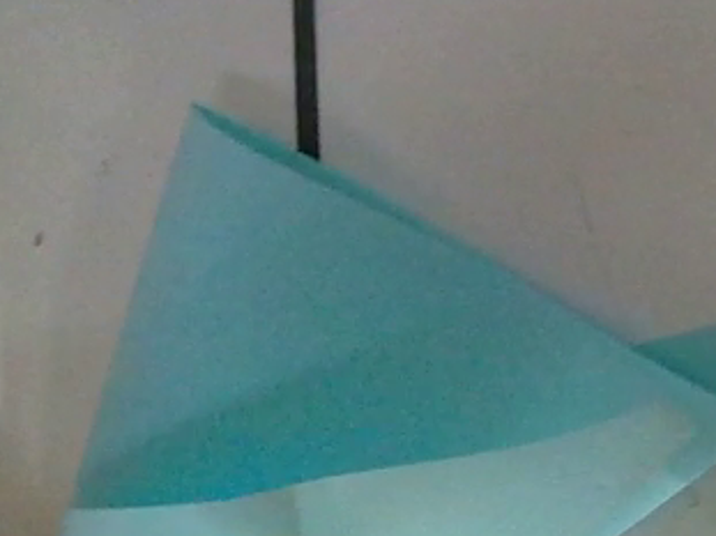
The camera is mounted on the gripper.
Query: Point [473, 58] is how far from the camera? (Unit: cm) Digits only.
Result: 11.0
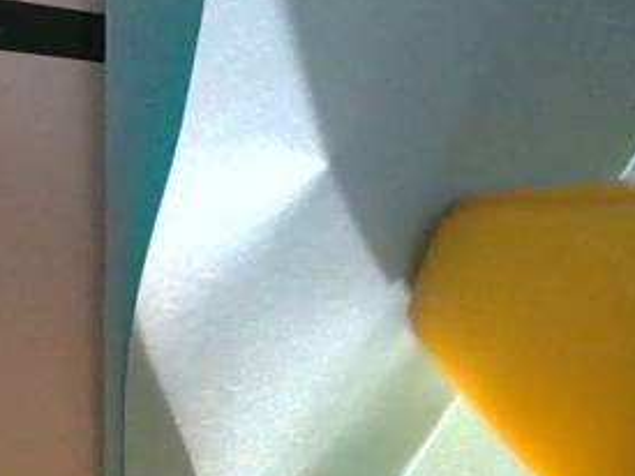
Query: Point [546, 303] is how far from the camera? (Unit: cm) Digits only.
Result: 8.8
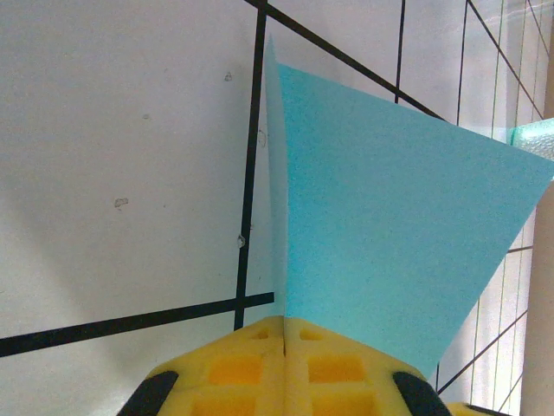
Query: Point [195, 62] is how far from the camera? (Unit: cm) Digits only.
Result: 9.8
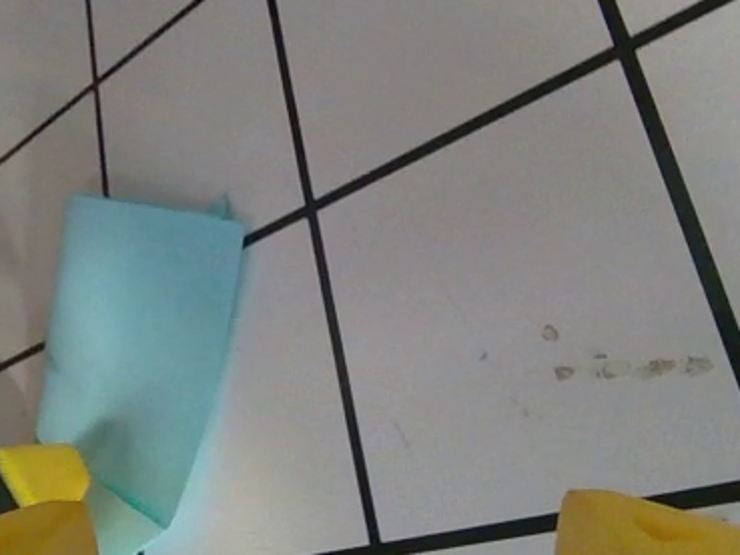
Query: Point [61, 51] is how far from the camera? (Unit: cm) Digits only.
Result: 34.5
